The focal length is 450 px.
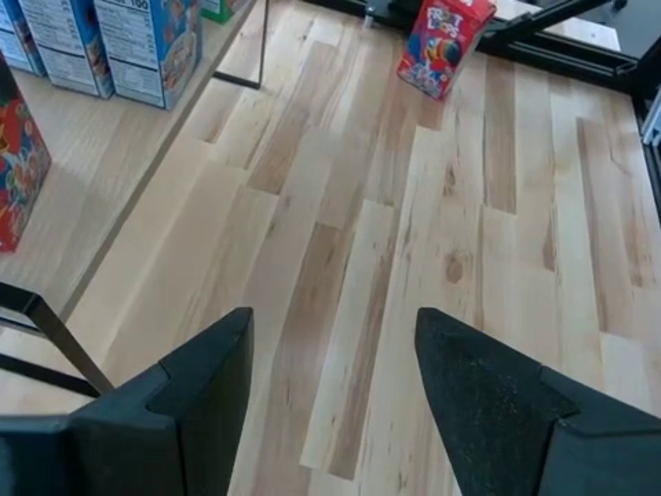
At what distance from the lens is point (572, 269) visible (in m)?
0.507

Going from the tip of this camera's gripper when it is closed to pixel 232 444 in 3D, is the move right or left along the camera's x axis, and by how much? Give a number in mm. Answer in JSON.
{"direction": "left", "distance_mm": 22}

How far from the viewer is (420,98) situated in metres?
0.614

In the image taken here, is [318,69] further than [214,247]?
Yes

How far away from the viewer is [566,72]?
2.308 ft

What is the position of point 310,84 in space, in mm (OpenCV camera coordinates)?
(-27, -215, 588)

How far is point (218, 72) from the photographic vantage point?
568mm

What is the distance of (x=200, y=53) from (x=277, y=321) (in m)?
0.236

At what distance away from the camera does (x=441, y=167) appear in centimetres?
55.2

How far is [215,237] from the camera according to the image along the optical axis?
1.442ft

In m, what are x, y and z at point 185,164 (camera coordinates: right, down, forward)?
(-0.160, -0.091, 0.480)

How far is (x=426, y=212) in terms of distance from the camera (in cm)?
51.0

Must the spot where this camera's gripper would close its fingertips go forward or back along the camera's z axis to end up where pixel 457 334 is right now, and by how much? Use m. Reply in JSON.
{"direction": "back", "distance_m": 0.019}

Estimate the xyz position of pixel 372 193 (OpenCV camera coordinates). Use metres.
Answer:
(0.046, -0.061, 0.510)

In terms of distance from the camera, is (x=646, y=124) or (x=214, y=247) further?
(x=646, y=124)

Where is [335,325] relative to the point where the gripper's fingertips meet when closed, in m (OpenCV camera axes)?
(0.001, 0.052, 0.306)

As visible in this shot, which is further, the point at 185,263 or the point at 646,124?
the point at 646,124

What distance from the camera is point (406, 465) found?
0.365 meters

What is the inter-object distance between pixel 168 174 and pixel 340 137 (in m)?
0.209

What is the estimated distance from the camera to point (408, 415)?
387 mm

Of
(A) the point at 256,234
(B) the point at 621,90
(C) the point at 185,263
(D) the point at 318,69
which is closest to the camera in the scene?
(C) the point at 185,263

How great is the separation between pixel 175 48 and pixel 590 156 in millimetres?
555

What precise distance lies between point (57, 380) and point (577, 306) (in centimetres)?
50.0

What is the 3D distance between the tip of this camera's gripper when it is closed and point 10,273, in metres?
0.217

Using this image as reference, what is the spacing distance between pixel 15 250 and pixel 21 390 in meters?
0.160

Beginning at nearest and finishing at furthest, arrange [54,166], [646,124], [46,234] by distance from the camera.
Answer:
[46,234]
[54,166]
[646,124]

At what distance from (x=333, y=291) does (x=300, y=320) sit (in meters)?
0.045
